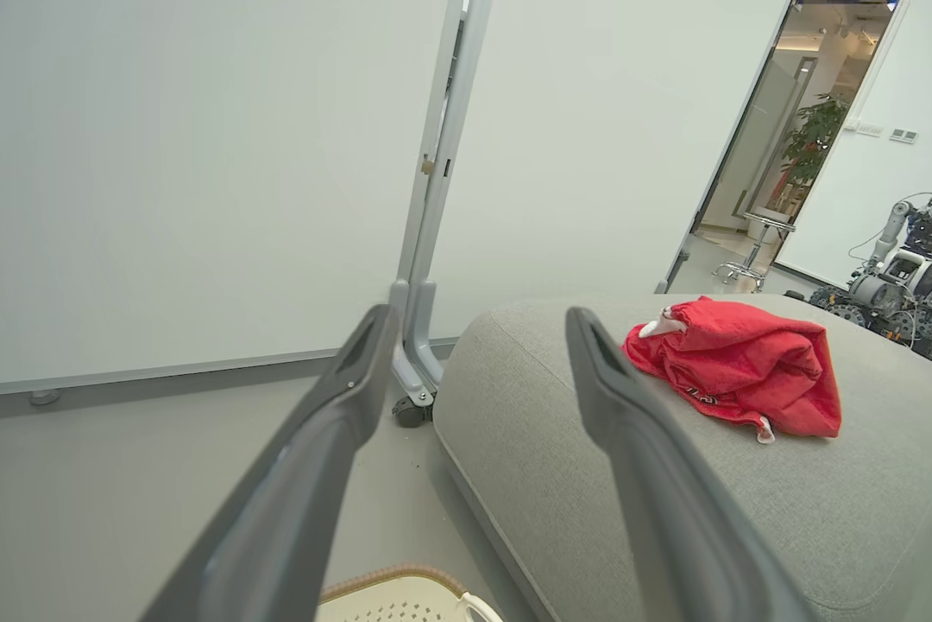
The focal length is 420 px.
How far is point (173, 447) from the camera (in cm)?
67.5
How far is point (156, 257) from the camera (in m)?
0.64
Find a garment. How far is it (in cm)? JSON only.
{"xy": [741, 361], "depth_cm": 45.0}
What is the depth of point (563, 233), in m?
1.11
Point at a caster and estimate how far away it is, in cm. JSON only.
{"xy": [412, 415], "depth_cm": 84.6}
